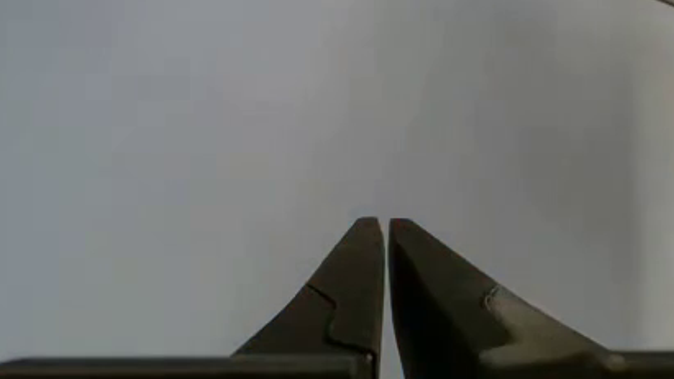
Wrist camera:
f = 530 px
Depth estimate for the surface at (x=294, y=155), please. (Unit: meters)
0.302
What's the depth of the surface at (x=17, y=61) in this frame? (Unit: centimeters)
28.8
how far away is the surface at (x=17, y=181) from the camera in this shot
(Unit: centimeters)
26.1
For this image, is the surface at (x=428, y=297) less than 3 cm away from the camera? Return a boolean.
False
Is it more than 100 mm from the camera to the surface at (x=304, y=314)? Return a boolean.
False
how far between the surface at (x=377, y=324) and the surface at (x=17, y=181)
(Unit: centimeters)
25.2
